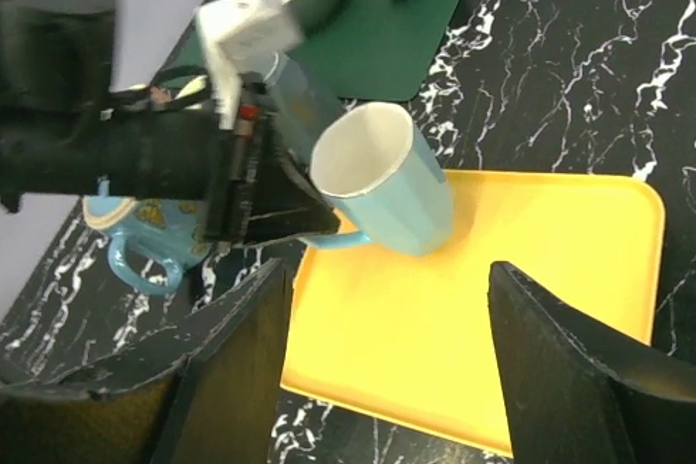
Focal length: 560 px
(1) In the camera image, which side of the hand is the light blue mug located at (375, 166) on: right or left?
Solution: left
(2) The yellow tray located at (391, 341) won't move. To reach it, does the light blue mug go up or down in the image?
Solution: down
